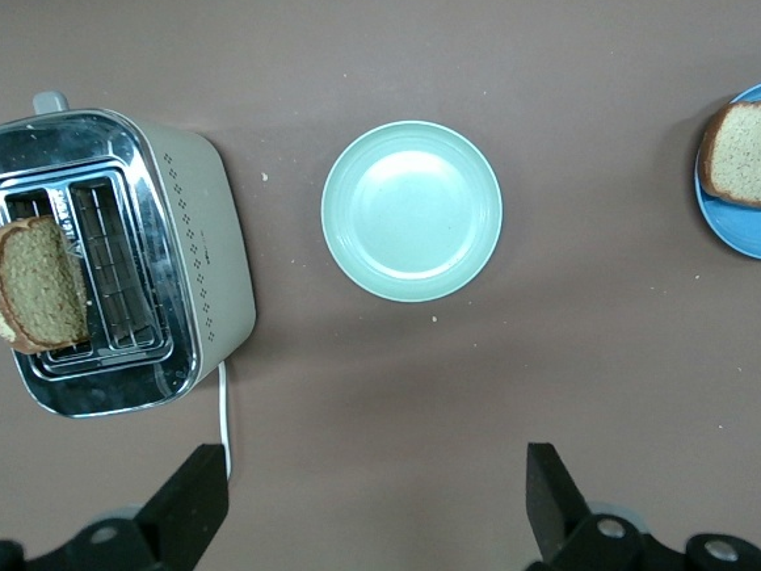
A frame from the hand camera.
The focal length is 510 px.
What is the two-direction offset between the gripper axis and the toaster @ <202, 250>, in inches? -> Go 7.0 in to the left and 1.8 in up.
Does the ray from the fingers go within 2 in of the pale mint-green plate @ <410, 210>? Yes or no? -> No.
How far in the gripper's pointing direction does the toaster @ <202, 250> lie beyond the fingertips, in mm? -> Approx. 299 mm.
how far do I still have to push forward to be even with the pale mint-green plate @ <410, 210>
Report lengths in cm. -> 42.2 cm or so.
